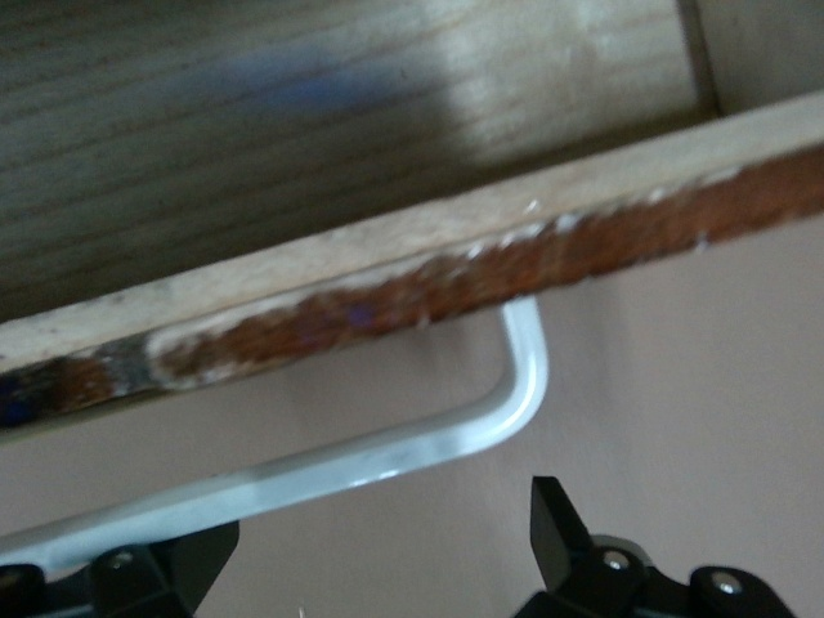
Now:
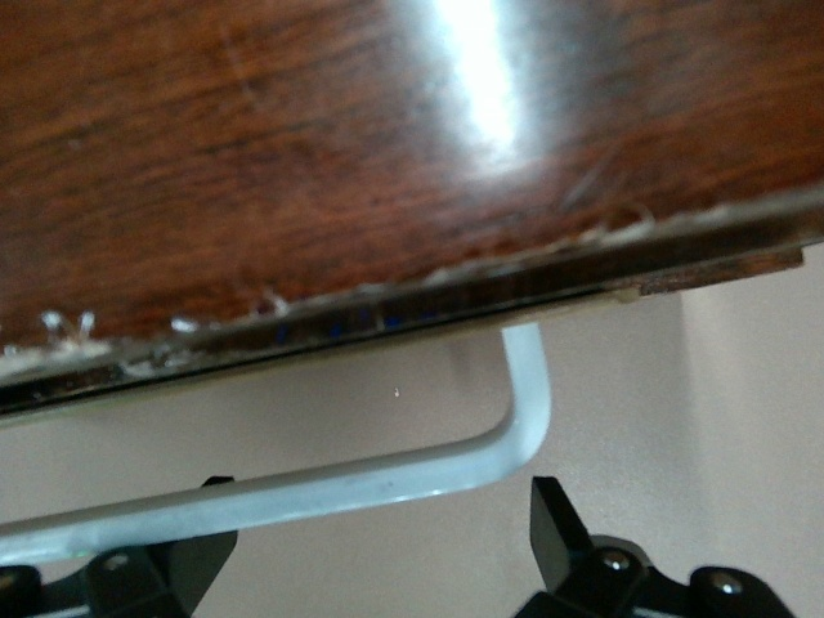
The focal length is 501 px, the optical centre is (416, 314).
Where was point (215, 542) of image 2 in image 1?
on the gripper
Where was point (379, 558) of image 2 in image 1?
[325, 415]
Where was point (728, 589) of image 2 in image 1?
on the gripper
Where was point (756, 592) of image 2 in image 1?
on the gripper
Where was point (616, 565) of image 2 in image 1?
on the gripper
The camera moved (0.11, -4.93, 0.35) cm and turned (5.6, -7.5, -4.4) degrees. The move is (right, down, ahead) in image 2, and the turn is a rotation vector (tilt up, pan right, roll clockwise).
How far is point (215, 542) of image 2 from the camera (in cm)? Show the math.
Match in image 1: it moves with the camera, so can't triangulate
Estimated depth: about 13.7 cm
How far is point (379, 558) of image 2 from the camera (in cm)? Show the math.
Match in image 1: (325, 415)
Lens distortion: small
Corrected for the turn = (325, 415) rotated by (-5.6, 7.5, 4.4) degrees = (381, 460)
Disparity in y = 460 - 558 = -98 px
Pixels from centre = 460 - 314 = 146 px
Depth = (focal length * move down - pixels from centre * move ahead) / disparity = (501 * (-4.93) - 146 * 0.35) / (-98) = (-2469.93 - 51.1) / (-98) = -2521.03 / (-98) = 25.7 cm
